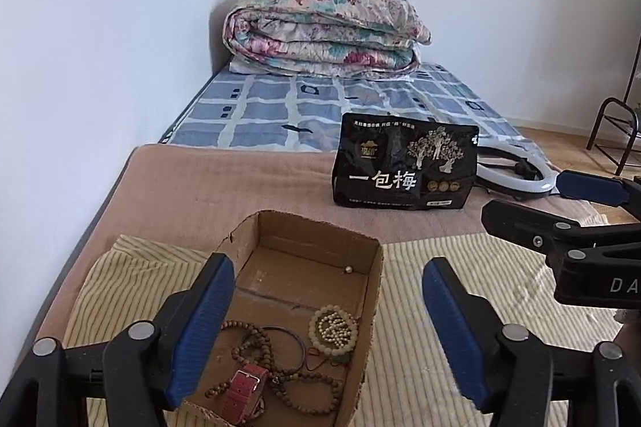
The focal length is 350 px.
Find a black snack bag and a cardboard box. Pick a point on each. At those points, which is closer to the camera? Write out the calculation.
Black snack bag: pixel (392, 162), depth: about 55.2 cm
Cardboard box: pixel (290, 260), depth: about 44.5 cm
Comparison: 44.5 < 55.2
Closer: cardboard box
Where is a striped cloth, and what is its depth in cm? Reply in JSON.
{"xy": [398, 426], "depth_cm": 26.9}
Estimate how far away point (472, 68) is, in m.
1.753
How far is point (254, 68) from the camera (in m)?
1.203
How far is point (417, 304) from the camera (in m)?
0.406
